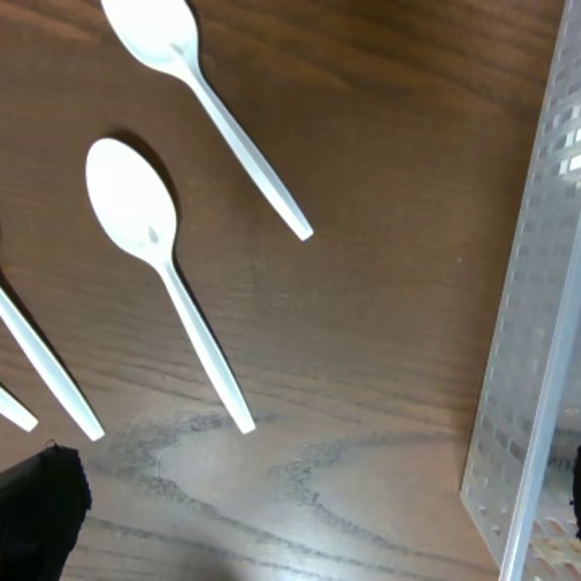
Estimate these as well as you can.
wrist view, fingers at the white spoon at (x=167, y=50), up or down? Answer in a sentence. I'd say up.
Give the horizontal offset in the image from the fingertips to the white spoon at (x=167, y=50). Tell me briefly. Roughly 7.9cm to the left.
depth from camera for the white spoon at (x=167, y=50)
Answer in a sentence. That's 26.3cm.
